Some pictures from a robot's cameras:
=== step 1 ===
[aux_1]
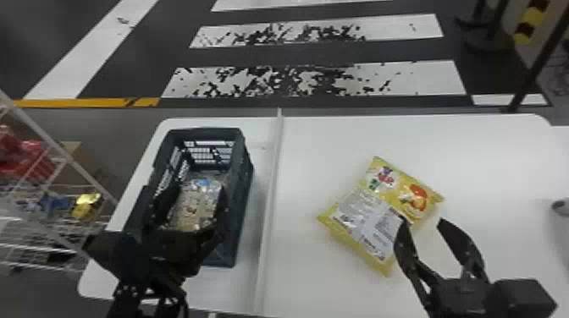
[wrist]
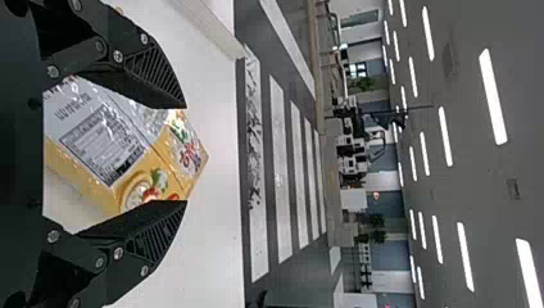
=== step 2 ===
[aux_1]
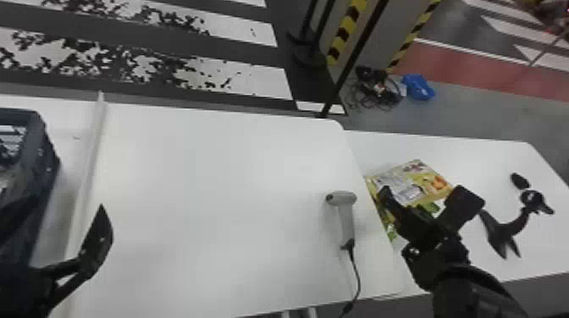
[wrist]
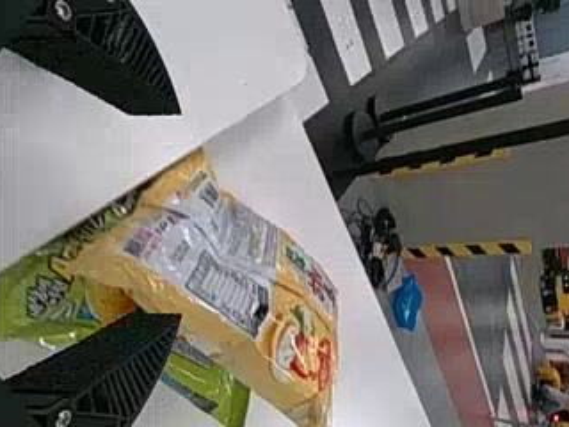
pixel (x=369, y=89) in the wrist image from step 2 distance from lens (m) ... 2.52
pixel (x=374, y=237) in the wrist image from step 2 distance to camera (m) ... 2.24
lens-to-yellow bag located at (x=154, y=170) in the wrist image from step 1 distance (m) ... 0.33
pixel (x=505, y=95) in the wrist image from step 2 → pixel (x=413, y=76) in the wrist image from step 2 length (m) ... 1.67
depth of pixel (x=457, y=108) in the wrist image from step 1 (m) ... 5.00
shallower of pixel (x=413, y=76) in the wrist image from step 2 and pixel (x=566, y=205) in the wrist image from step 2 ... pixel (x=566, y=205) in the wrist image from step 2
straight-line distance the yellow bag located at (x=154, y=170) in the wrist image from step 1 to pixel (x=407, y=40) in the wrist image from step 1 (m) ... 10.04
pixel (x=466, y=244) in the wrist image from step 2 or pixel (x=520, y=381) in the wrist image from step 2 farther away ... pixel (x=520, y=381) in the wrist image from step 2
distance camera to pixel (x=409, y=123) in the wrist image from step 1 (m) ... 9.89
